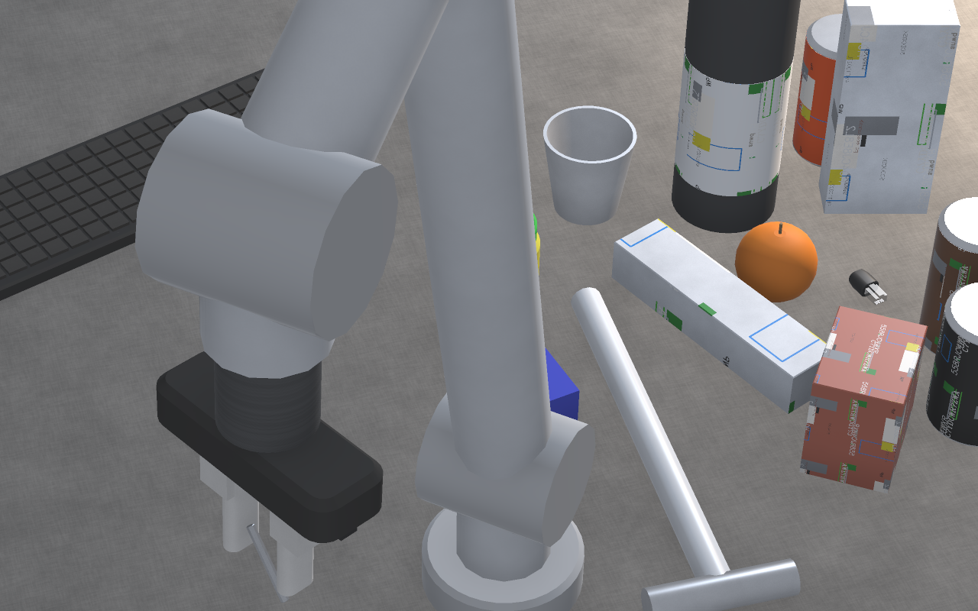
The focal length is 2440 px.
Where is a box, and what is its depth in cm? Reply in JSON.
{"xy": [887, 105], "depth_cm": 199.0}
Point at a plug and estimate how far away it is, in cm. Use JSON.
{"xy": [867, 286], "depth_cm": 198.1}
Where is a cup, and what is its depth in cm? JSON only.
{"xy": [587, 162], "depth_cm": 199.1}
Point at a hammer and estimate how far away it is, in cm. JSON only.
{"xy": [675, 488], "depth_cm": 178.9}
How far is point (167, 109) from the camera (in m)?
2.135
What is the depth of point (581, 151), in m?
2.068
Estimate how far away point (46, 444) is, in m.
1.846
